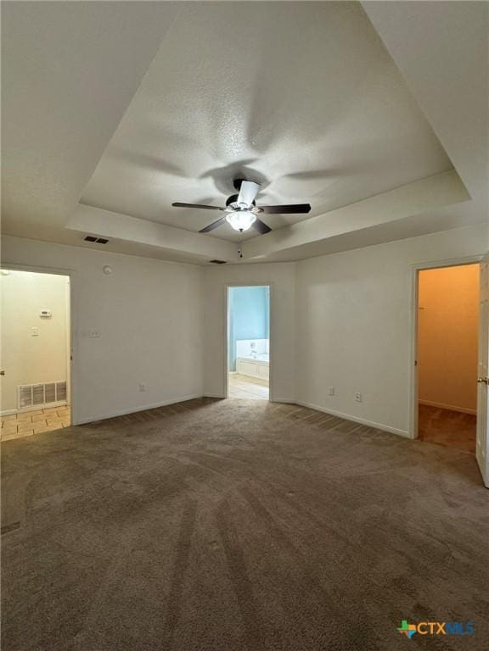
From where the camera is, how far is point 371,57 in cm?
140

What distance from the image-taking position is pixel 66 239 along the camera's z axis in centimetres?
354

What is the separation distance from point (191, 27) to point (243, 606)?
2.74 m

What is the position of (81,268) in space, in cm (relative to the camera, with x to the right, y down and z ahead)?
(-226, -80, 394)

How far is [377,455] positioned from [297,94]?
3254mm

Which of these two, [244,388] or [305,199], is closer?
[305,199]

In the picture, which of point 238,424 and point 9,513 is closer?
point 9,513

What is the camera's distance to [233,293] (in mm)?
8156

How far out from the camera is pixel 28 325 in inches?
181

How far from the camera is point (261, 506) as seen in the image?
7.14 ft

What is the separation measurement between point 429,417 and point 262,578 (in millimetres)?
3879

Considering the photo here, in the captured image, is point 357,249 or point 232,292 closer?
point 357,249

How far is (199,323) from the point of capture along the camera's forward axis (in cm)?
529

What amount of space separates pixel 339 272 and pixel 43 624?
4338mm

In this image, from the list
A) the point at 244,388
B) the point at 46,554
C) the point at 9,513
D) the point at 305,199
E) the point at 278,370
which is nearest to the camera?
the point at 46,554

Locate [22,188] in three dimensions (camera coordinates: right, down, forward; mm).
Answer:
(-1738, -1073, 2217)

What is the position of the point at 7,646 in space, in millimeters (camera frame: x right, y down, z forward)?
(-1039, 1407, 1240)

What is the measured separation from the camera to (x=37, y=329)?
15.4 feet

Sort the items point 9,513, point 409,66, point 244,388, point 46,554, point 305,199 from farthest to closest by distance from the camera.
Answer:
point 244,388 > point 305,199 > point 9,513 > point 46,554 > point 409,66

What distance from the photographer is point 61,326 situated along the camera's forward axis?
4.96 m

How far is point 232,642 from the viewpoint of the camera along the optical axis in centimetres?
126

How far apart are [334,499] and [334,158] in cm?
274

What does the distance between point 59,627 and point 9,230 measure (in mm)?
3658
